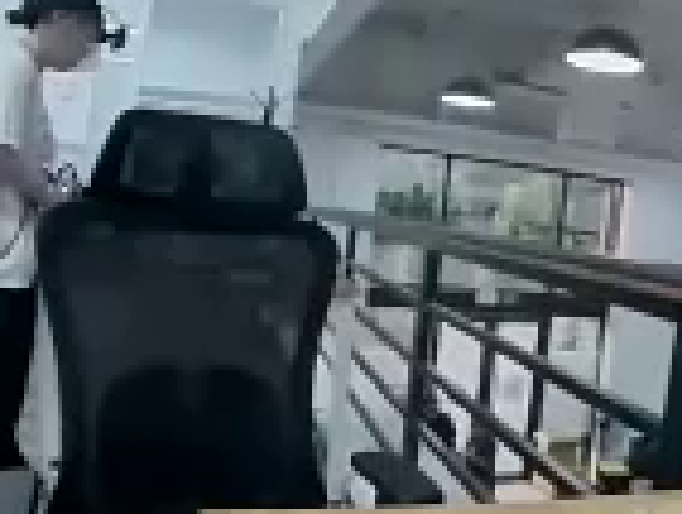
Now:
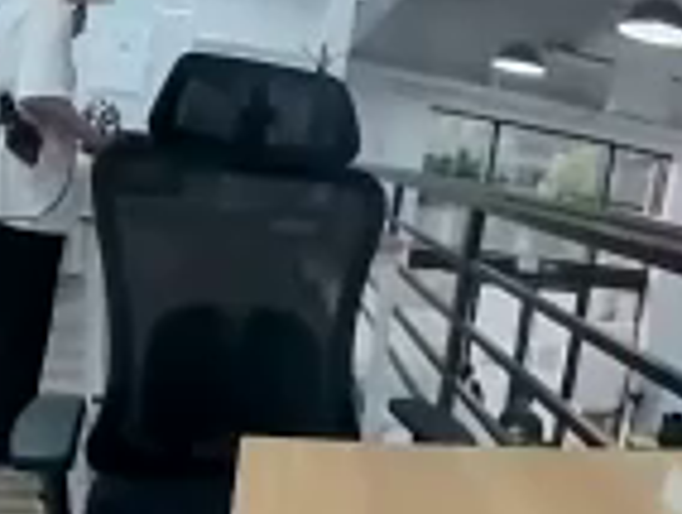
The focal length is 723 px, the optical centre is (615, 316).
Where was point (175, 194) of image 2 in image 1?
[125, 251]
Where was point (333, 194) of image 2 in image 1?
[284, 245]
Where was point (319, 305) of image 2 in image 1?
[276, 353]
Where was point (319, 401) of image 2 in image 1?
[280, 455]
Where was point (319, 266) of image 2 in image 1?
[275, 313]
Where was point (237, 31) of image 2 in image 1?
[183, 78]
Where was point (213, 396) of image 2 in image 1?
[173, 456]
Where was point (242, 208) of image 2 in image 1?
[194, 263]
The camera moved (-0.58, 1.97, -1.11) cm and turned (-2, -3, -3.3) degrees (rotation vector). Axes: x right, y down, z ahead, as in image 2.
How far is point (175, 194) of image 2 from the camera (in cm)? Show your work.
In image 1: (125, 251)
Lens distortion: too large to triangulate
Depth ≈ 110.7 cm
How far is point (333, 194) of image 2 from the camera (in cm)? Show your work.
In image 1: (284, 245)
Lens distortion: too large to triangulate
Depth ≈ 126.8 cm
